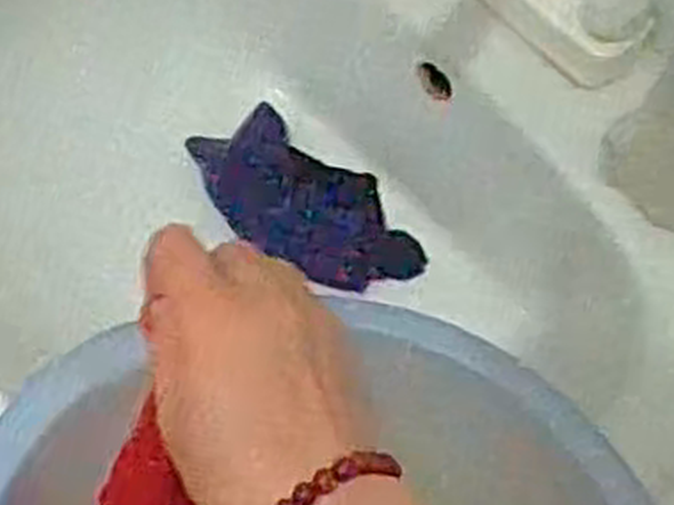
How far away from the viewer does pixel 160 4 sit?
29.51 inches

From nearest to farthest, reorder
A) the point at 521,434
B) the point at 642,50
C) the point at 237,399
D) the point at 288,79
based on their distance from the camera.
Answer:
1. the point at 237,399
2. the point at 521,434
3. the point at 642,50
4. the point at 288,79

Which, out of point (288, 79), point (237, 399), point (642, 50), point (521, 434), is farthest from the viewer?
point (288, 79)

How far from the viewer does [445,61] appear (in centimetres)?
70.9

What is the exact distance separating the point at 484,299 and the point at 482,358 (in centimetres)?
23.2

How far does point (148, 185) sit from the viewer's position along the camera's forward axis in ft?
2.56

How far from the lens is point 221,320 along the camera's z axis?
424 millimetres

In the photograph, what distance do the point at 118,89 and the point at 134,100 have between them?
0.040ft

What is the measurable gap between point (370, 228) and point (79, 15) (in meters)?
0.23

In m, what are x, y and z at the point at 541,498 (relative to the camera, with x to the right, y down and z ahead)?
(0.080, 0.096, 0.479)

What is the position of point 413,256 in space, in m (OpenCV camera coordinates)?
(0.049, 0.003, 0.780)

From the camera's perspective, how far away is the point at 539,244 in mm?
696

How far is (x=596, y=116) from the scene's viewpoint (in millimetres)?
658

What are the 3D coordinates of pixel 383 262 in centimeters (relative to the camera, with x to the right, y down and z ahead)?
(3.0, 0.6, 78.4)

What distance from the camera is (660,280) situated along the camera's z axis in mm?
628

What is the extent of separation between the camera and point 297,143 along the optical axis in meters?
0.79

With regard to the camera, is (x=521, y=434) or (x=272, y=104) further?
(x=272, y=104)

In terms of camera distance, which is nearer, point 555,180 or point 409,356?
point 409,356

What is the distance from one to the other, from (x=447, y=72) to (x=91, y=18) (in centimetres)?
22.4

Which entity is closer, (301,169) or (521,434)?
(521,434)

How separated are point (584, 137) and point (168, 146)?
27.1cm

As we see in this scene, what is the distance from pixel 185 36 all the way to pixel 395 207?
0.567 feet

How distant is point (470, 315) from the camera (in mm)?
747
